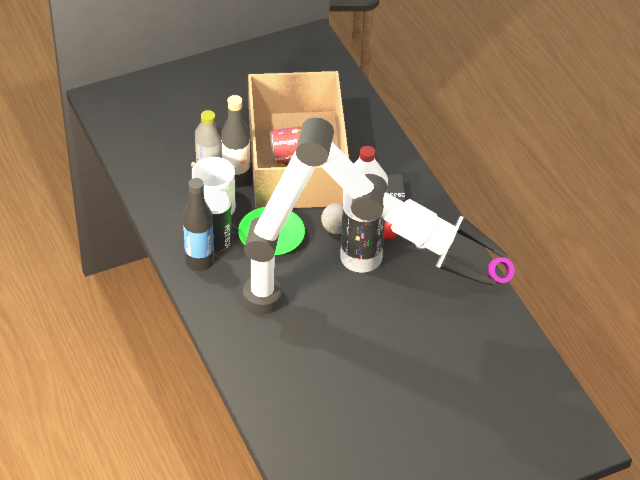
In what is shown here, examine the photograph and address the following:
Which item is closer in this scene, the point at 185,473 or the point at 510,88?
the point at 185,473

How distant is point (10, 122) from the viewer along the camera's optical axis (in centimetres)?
469.8

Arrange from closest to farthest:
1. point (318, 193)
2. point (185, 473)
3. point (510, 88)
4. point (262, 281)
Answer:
point (262, 281)
point (318, 193)
point (185, 473)
point (510, 88)

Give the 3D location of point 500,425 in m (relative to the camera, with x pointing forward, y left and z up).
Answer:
(3.231, -0.348, -0.358)

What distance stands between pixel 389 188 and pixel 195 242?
0.466m

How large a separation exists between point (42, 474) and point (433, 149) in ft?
4.799

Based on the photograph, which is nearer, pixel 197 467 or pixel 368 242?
pixel 368 242

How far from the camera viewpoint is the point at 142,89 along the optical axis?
385.1 cm

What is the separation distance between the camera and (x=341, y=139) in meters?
3.644

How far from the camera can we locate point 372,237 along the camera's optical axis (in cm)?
341.4

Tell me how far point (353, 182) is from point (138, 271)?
4.370 ft

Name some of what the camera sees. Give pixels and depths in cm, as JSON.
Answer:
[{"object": "can", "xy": [220, 218], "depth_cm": 344.3}, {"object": "bottle", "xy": [208, 137], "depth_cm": 356.9}]

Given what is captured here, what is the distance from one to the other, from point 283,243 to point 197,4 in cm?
65.5

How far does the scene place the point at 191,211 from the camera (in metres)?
3.367

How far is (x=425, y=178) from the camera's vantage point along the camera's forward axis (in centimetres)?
367.7

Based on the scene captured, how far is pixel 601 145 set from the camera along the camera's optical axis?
4686mm

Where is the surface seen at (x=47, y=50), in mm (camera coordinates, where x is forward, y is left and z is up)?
(4906, 799, 555)

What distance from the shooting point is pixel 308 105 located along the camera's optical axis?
379.2cm
